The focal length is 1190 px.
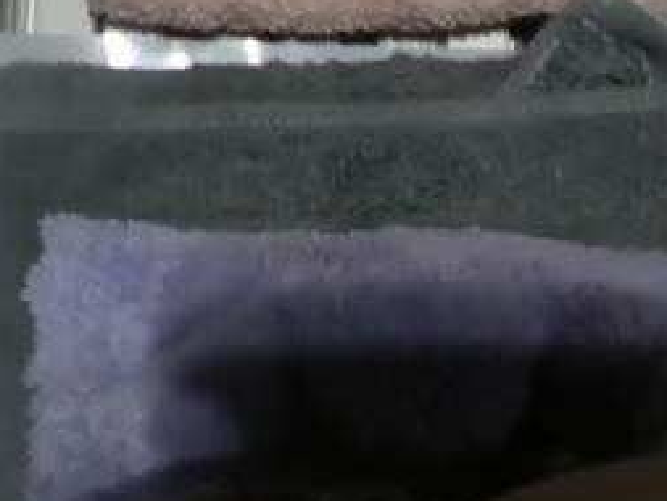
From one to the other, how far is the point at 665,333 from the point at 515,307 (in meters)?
0.019

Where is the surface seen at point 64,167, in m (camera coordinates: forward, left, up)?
(0.258, 0.059, 0.018)

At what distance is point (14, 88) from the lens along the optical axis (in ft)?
0.915

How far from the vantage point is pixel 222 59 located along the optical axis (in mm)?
310

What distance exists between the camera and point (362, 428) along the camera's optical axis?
16.0 cm

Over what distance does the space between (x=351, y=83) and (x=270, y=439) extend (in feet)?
0.472

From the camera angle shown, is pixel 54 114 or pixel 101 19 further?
pixel 101 19

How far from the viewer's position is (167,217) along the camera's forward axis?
269 mm

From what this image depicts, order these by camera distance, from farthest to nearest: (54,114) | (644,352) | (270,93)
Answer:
(270,93) > (54,114) > (644,352)

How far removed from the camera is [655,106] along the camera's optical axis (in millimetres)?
273

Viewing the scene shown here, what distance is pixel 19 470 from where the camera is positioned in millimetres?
269

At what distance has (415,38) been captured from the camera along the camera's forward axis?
31.7cm

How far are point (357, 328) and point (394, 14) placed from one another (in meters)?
0.152

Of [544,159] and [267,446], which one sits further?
[544,159]

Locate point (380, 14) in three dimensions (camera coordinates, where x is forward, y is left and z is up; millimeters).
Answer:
(296, -12, 59)

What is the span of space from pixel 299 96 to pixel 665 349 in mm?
142

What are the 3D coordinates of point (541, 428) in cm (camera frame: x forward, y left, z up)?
(16.1, -2.7, -2.3)

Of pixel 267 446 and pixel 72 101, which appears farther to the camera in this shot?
pixel 72 101

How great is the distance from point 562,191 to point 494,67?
3.8cm

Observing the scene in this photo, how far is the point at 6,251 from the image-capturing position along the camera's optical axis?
0.842 ft

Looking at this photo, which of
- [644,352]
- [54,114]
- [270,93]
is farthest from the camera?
[270,93]

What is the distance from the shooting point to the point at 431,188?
27.4cm

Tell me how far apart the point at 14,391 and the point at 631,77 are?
15.9cm
